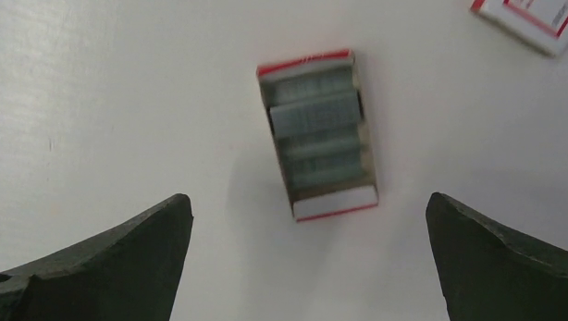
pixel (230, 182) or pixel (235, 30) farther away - pixel (230, 182)
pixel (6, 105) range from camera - 17 cm
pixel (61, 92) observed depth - 16 cm
